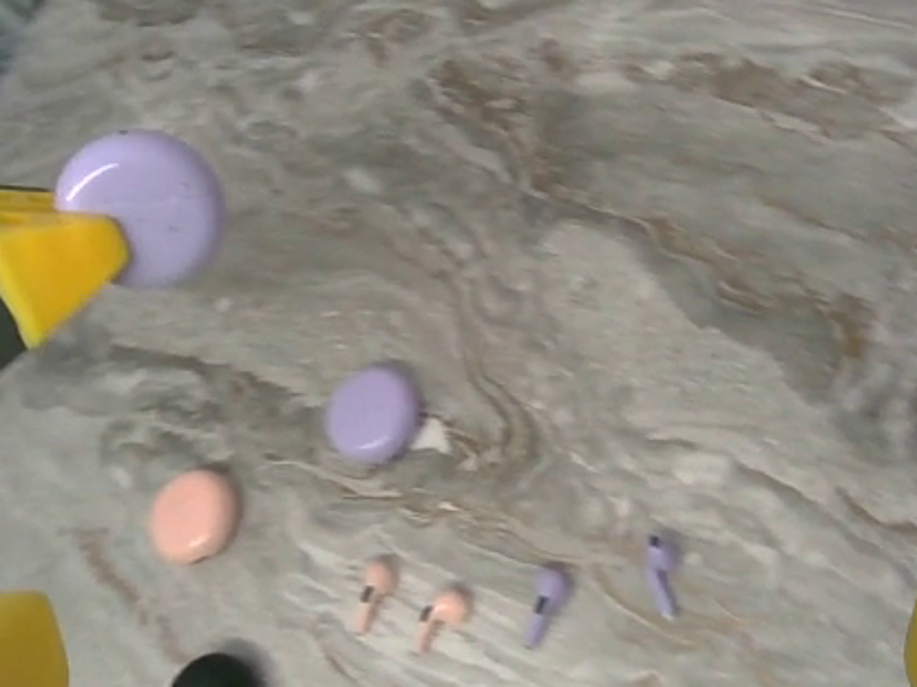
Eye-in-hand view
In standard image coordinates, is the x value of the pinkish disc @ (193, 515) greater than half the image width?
no
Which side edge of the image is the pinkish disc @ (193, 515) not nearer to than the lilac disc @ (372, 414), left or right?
right
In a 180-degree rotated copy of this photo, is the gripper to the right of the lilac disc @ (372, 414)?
no
